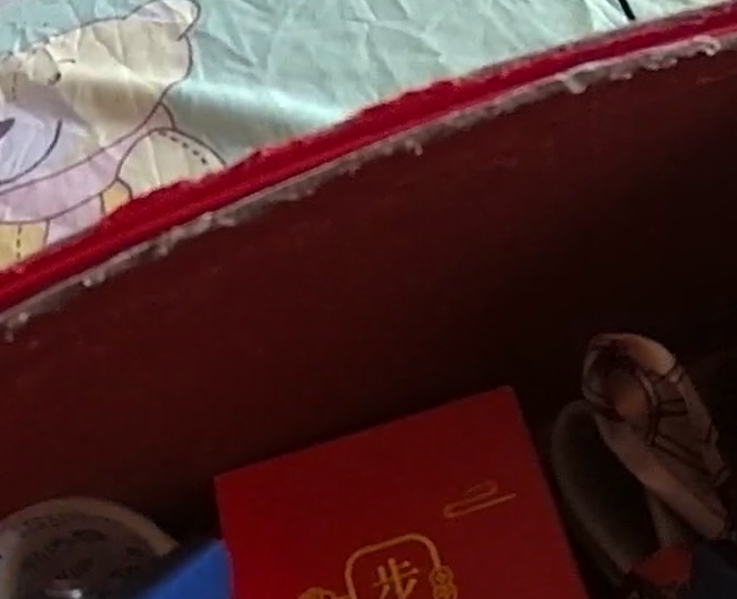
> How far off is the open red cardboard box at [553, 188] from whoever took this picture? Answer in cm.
15.6 centimeters
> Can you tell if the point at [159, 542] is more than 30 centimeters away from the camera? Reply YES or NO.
NO
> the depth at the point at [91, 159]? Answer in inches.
14.0 inches
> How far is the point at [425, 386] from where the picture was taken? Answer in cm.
19.8 centimeters
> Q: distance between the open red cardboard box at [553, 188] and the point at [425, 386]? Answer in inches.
2.5 inches
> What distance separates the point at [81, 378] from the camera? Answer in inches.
6.2 inches
